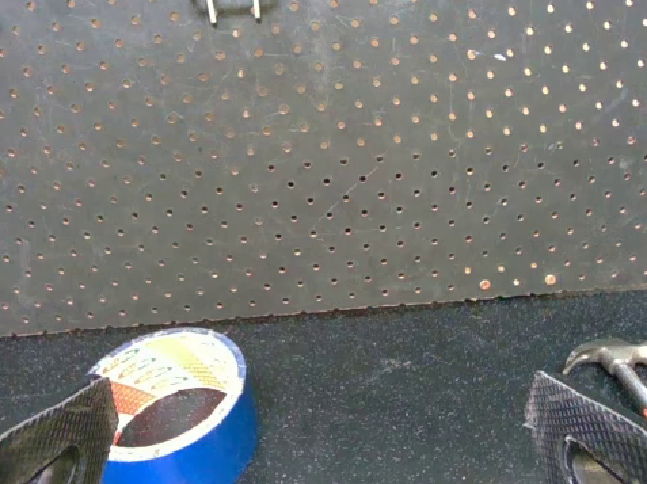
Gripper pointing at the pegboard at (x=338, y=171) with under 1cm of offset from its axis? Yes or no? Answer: no
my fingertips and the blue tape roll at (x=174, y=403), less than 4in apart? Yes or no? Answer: no
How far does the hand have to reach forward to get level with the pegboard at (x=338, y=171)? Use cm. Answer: 22.9cm
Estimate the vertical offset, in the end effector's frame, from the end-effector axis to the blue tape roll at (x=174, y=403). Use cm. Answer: 15.3cm down
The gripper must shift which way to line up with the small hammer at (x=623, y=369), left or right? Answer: right
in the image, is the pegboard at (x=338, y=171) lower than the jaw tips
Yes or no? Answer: no
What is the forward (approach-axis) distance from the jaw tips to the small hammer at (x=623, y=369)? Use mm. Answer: 132mm
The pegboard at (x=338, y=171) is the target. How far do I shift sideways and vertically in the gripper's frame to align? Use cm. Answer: 0.7cm right; 3.0cm down
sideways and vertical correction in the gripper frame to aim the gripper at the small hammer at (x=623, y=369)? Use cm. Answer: 18.2cm right; 12.2cm down
